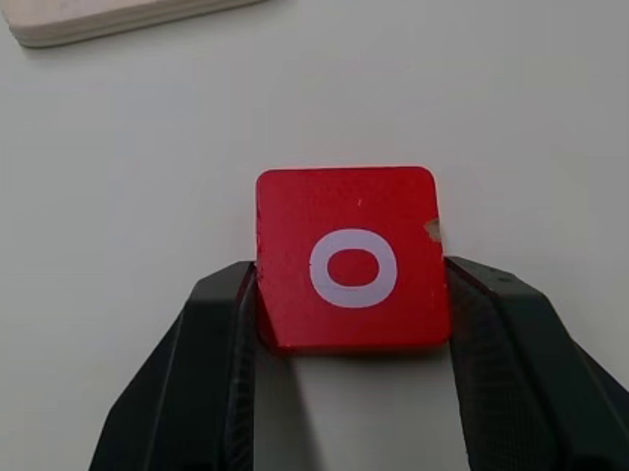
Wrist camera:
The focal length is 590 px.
Q: How much distance separates the camera from pixel x=281, y=423? Tell me briefly.
A: Estimated at 10.3 cm.
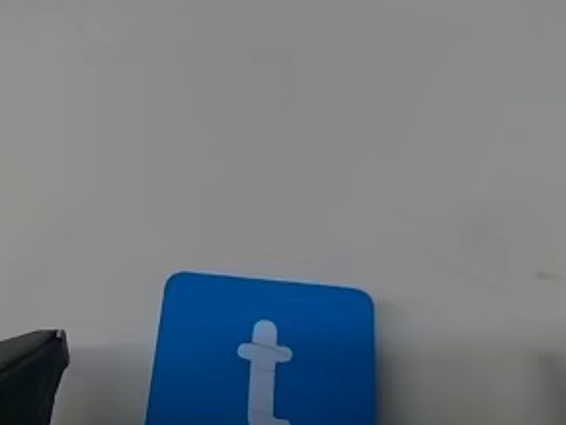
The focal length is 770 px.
Q: How much distance separates the camera from pixel x=416, y=371? Tell me briefly.
A: Estimated at 11.9 cm.
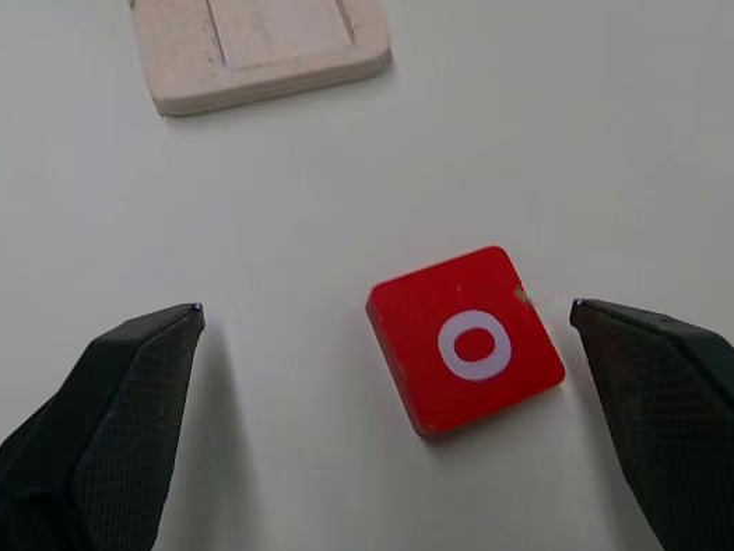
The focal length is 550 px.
Q: How much distance separates the camera from pixel x=369, y=392? Tell me briefly.
A: Estimated at 11.8 cm.
